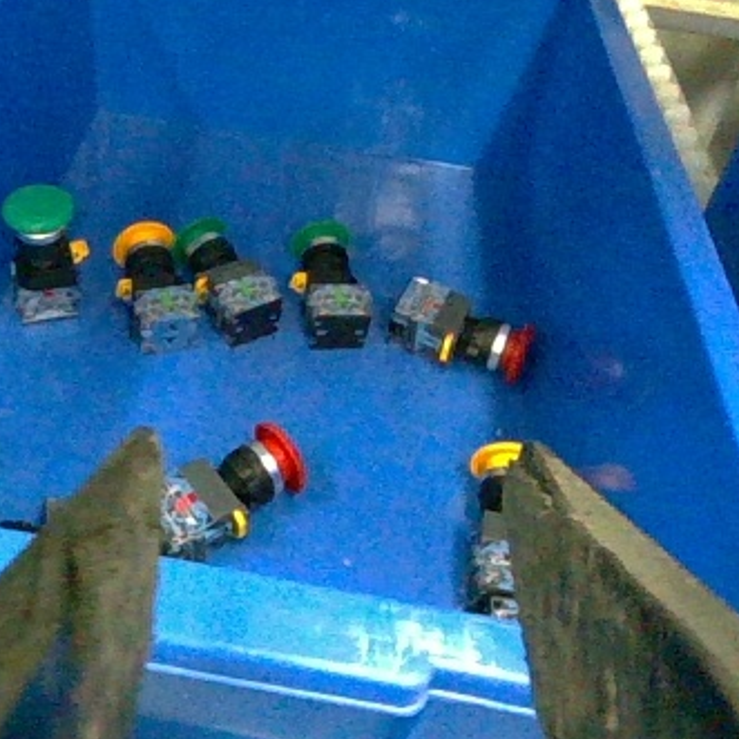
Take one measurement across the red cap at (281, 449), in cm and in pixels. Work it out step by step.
Physical span ~ 3.7 cm
Edges: (265, 422), (304, 487)
Span in the image = sqrt((304 - 265)**2 + (487 - 422)**2) = 76 px
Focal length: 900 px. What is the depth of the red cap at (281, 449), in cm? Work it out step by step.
Depth = focal length * physical span / span in the image = 900 * 3.7 / 76 = 43.8 cm
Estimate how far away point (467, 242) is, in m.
0.622
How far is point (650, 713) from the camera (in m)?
0.071
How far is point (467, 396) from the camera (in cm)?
50.8
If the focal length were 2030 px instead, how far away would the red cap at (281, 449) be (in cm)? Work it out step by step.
Depth = focal length * physical span / span in the image = 2030 * 3.7 / 76 = 98.8 cm
